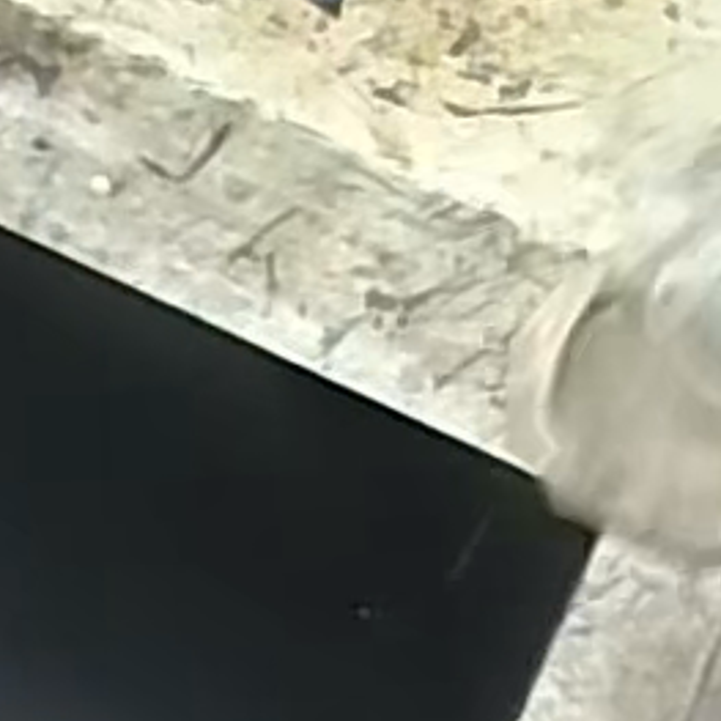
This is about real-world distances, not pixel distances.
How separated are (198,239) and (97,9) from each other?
91 millimetres

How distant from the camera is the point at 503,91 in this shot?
1.611 feet

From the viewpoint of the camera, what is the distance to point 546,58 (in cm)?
49.6

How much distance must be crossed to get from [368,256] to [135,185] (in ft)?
0.22

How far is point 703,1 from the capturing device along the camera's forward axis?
0.51m

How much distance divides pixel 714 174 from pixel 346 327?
101 millimetres

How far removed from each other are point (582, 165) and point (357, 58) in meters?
0.07

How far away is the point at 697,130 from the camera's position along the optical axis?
0.46 m

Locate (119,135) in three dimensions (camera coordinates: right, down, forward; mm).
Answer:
(-67, -62, 455)

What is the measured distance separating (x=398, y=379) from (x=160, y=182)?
0.09 metres

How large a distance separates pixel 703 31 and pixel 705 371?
15.4 centimetres

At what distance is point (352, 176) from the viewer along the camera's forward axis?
45.7 cm

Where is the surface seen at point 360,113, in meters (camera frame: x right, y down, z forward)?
(0.000, -0.071, 0.482)

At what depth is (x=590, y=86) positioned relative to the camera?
49.4 cm

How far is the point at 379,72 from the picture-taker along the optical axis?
48.9 cm

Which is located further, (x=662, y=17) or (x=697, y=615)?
(x=662, y=17)

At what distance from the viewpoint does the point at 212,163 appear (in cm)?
45.5

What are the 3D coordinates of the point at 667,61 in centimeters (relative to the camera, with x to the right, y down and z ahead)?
(9.0, -8.8, 50.0)

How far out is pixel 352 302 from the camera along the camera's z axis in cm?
44.1

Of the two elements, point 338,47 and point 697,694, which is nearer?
point 697,694

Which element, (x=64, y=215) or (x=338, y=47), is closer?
(x=64, y=215)
